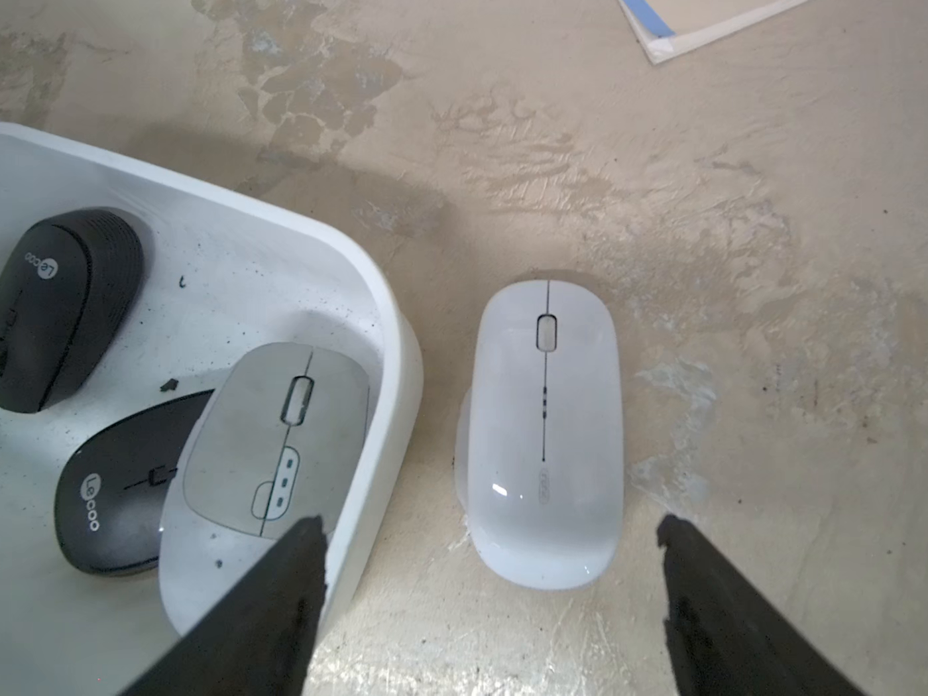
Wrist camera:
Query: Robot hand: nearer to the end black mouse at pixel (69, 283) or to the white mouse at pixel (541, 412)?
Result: white mouse
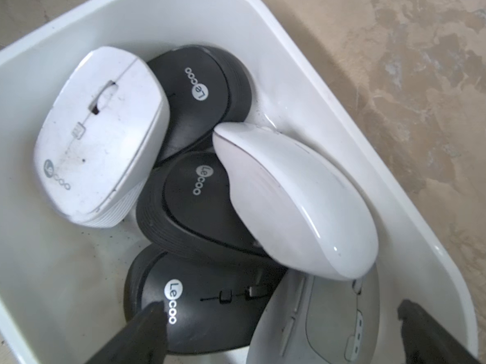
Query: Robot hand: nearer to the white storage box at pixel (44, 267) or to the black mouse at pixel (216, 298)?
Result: black mouse
